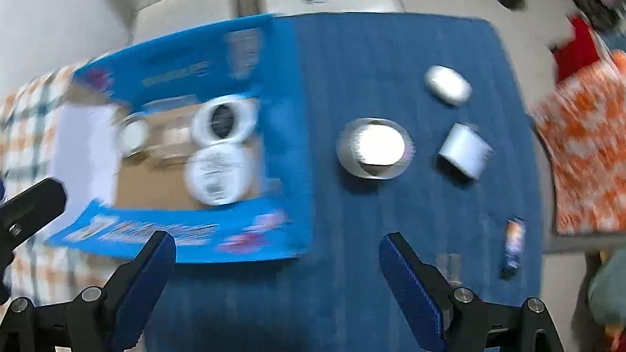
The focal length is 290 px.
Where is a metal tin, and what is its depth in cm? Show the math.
Position in the image: (375, 147)
Edges: (374, 179), (376, 118)
Size in pixels = √((376 - 374)² + (179 - 118)²) = 61 px
True size ≈ 6.6 cm
Distance = focal length × true size / size in pixels = 290 × 6.6 / 61 = 31.4 cm
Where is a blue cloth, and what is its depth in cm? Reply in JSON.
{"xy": [372, 283], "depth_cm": 29.9}
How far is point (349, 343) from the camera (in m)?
0.284
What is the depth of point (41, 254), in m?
0.397
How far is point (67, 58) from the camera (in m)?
0.768
